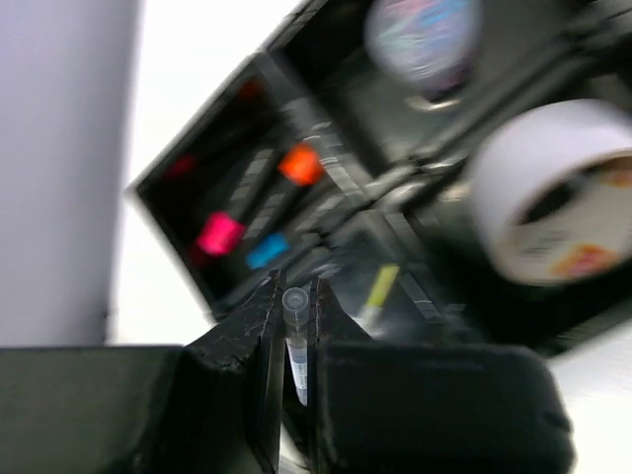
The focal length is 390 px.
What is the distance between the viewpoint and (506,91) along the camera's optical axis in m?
0.189

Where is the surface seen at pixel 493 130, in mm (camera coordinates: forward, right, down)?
(194, 89, -55)

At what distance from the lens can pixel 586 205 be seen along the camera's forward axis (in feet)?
0.736

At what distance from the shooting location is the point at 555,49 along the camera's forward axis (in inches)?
7.05

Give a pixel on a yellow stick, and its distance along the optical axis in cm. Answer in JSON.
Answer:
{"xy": [378, 286], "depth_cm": 30.1}

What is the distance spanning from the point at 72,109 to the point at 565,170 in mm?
410

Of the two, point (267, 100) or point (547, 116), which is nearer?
point (547, 116)

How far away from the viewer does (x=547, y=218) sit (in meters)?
0.238

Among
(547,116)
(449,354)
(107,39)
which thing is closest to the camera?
(449,354)

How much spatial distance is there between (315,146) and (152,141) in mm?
225

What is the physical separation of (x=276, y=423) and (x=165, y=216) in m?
0.277

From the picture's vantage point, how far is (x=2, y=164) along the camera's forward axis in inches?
12.98

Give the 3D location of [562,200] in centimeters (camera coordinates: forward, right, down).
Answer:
(24.1, 15.4, -2.5)

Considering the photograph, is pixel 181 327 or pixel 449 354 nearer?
pixel 449 354

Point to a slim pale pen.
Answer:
[296,346]

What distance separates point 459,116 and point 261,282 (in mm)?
154

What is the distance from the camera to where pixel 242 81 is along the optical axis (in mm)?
244

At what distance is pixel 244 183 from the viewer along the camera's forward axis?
32.2 centimetres

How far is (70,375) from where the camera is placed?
1.29 inches
